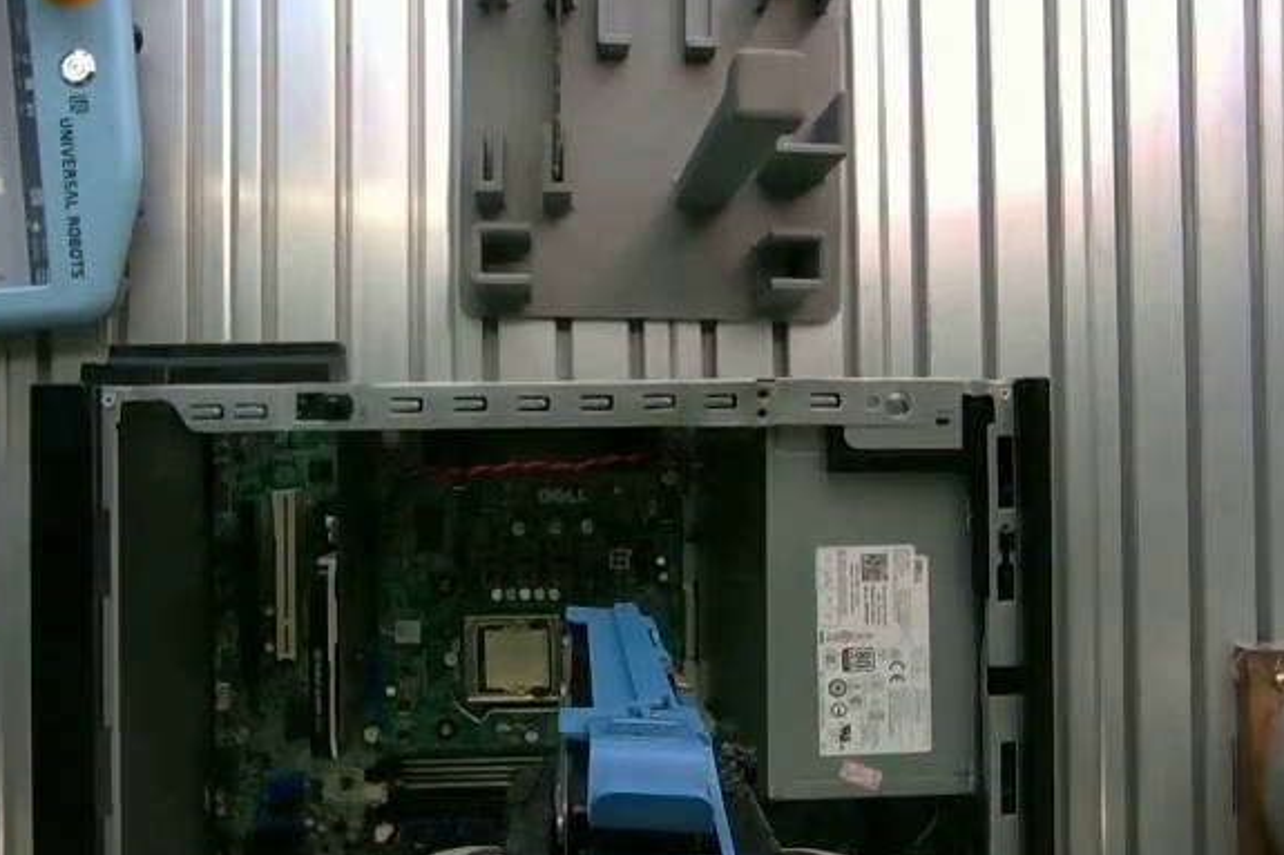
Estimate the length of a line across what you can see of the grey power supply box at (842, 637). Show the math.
Real size: about 11.9 cm
Edges: (842, 474), (842, 793)
Apparent size = 793 - 474 = 319 px
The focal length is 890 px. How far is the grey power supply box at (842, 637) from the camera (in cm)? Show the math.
Distance = focal length * real size / apparent size = 890 * 11.9 / 319 = 33.2 cm
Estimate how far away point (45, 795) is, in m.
0.30
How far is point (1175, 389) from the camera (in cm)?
49.7
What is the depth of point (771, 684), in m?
0.33
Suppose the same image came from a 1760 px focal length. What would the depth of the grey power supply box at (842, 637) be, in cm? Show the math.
Distance = focal length * real size / apparent size = 1760 * 11.9 / 319 = 65.7 cm
